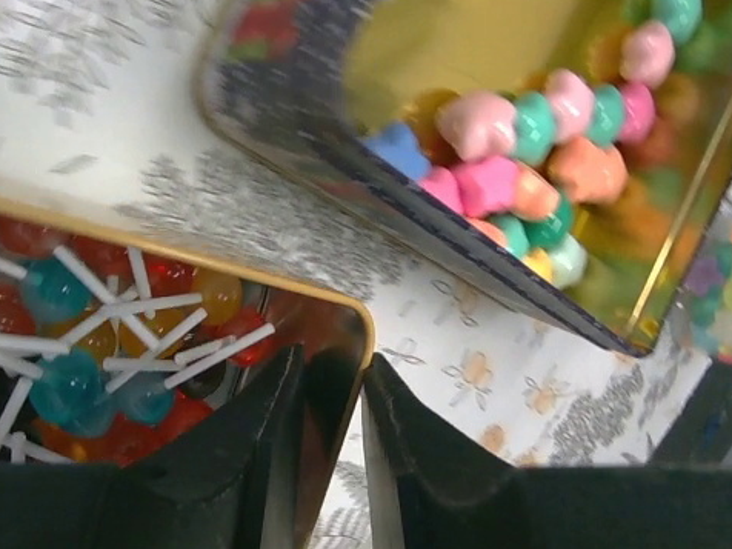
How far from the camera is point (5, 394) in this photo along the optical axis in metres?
0.122

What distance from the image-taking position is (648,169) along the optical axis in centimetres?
24.1

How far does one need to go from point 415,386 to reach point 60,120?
14.8cm

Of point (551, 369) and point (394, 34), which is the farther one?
point (551, 369)

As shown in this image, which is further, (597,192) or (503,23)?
(597,192)

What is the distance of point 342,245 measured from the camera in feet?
0.604

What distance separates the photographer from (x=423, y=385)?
225 mm

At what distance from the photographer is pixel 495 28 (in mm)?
197

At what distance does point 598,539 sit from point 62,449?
0.131 metres

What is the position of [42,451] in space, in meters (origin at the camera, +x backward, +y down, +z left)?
(-0.127, 0.039, 0.071)

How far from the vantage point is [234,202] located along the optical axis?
6.22 inches

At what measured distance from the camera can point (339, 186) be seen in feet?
0.471

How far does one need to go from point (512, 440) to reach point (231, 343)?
0.172 meters

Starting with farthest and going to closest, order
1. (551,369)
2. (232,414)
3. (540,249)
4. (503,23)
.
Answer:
(551,369), (540,249), (503,23), (232,414)

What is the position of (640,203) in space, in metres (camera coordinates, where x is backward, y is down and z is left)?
(-0.238, -0.027, -0.106)

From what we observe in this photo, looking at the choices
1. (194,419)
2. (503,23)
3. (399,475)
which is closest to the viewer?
(399,475)

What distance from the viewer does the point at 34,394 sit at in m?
0.123

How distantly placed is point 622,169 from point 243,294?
16.2 centimetres

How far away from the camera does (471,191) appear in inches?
7.34

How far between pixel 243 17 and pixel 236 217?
5.0 cm

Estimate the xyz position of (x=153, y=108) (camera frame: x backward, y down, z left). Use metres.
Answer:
(-0.139, -0.039, 0.050)

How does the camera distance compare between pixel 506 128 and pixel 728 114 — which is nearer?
pixel 506 128
